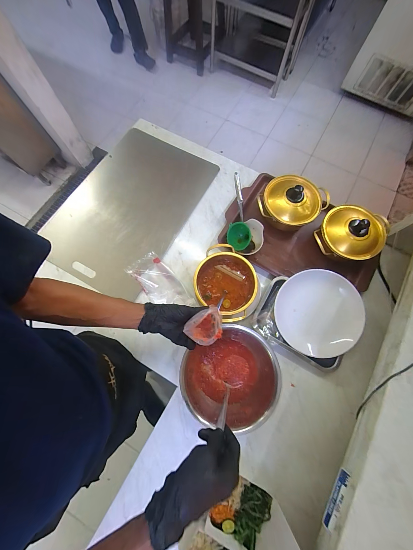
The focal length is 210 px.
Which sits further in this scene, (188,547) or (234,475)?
(188,547)

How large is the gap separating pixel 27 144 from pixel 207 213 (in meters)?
1.567

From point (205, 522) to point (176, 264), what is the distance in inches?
24.96

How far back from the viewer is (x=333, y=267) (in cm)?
62.9

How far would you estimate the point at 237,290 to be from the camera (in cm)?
61.7

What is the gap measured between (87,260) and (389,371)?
2.668 ft

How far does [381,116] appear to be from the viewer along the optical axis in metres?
1.707

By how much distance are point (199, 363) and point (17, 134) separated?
1.879 metres

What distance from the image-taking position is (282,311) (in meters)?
0.605

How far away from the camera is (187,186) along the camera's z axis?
749mm

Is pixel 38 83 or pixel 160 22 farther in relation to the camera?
pixel 160 22

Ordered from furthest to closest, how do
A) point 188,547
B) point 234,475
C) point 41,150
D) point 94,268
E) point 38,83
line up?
point 41,150 > point 38,83 > point 94,268 > point 188,547 > point 234,475

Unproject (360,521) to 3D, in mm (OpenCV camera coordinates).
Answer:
(249, 398, 336)

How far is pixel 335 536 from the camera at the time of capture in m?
0.334

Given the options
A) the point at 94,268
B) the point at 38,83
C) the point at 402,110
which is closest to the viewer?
the point at 94,268

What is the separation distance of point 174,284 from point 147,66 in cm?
255.7

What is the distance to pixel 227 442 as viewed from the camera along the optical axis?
32.5cm

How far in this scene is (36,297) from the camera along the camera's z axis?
14.08 inches

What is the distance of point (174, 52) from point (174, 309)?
2.304 metres

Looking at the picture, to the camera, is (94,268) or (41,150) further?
(41,150)

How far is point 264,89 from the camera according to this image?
1759 mm

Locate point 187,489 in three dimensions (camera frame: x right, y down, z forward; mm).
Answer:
(-24, 268, 261)

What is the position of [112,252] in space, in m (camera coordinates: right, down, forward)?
(-0.309, -0.075, 0.685)
